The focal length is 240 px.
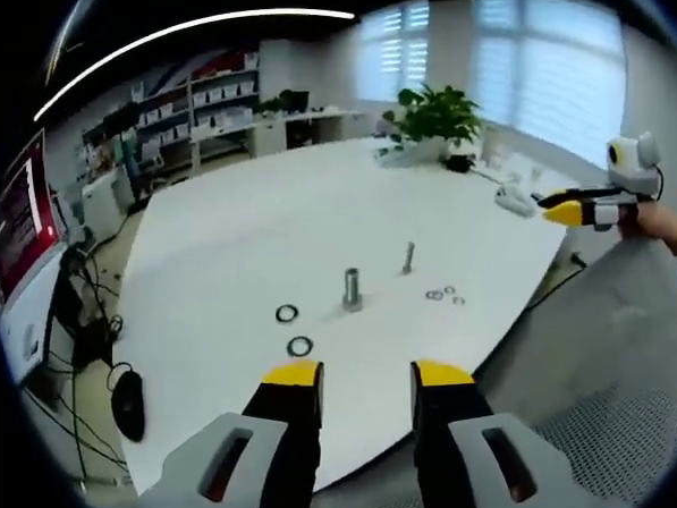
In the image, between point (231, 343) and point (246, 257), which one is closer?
point (231, 343)

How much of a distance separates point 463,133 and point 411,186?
47.7 cm

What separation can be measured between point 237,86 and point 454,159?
16.985ft

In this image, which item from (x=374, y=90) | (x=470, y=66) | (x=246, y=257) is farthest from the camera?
(x=374, y=90)

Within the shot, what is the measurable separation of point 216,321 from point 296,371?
30.3 cm

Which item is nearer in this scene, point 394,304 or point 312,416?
point 312,416

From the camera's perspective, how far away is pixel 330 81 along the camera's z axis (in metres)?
4.067

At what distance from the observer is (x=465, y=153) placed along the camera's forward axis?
1.105 m

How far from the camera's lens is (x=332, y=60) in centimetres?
379.0

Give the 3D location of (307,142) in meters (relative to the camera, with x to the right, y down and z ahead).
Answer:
(-0.570, -1.938, 3.854)

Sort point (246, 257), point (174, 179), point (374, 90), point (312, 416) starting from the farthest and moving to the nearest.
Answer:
point (174, 179)
point (374, 90)
point (246, 257)
point (312, 416)

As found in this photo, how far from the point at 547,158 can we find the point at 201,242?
2707 millimetres

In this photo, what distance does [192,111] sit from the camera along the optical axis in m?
3.718

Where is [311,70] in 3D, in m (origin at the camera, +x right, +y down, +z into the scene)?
(-0.763, -4.234, 4.374)

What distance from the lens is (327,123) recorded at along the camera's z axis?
3.403m

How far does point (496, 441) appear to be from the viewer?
1.72 inches

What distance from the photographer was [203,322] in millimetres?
332

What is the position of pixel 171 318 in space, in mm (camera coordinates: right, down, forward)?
(-295, 109, 335)

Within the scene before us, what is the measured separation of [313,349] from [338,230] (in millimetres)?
284

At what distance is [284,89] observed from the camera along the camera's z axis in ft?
14.348

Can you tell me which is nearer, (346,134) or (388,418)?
(388,418)

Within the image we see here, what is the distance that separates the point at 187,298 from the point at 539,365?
581 mm

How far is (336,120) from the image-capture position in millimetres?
3209
